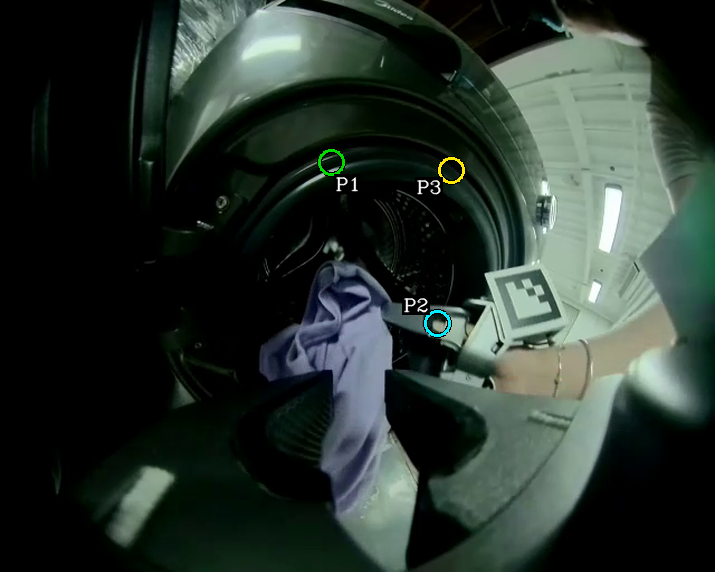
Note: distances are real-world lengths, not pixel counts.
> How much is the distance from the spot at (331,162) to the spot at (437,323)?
around 17.0 centimeters
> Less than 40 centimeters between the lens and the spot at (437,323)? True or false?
true
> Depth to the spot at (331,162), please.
around 10.3 centimeters
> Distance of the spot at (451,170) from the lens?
around 13.0 centimeters
